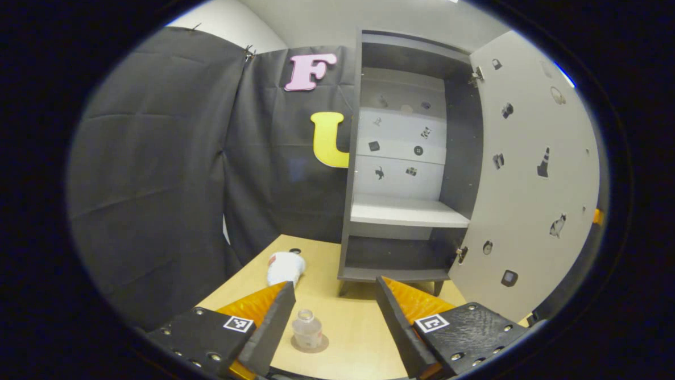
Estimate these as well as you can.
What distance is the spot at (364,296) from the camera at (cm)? Around 53.1cm.
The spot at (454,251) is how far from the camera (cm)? Around 46.1cm.
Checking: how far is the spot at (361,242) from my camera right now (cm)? Around 68.2cm.
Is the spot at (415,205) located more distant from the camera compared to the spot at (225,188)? No.
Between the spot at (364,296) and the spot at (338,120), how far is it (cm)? Around 87.0cm.
